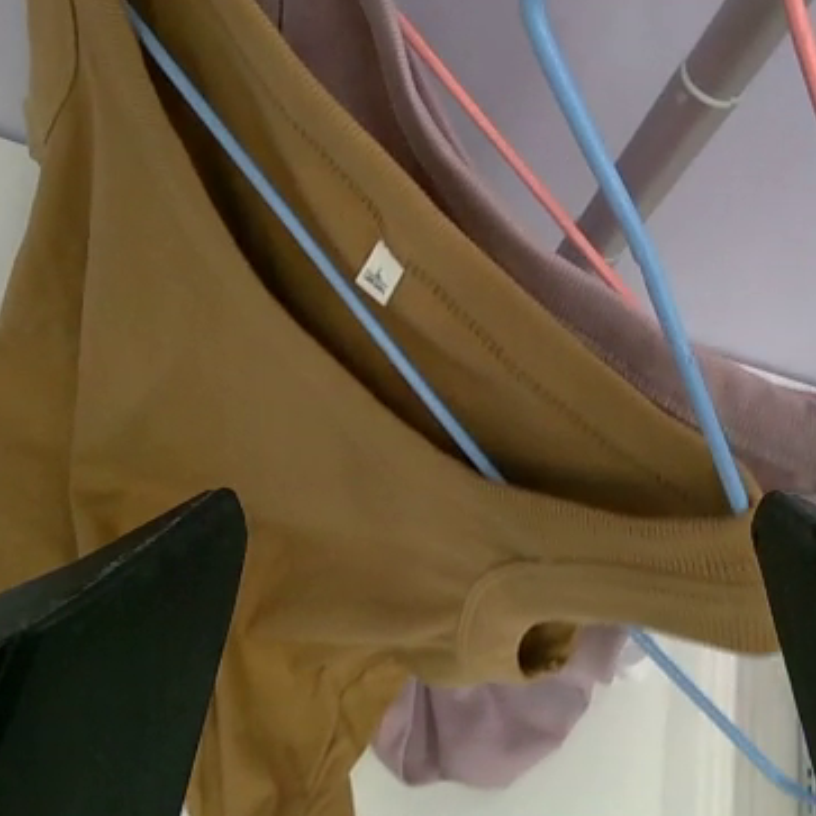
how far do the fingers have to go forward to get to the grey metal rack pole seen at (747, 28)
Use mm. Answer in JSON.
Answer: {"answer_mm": 156}
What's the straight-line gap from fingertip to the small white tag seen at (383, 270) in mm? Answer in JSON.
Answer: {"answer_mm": 111}
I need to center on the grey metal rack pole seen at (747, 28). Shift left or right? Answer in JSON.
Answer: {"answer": "right"}
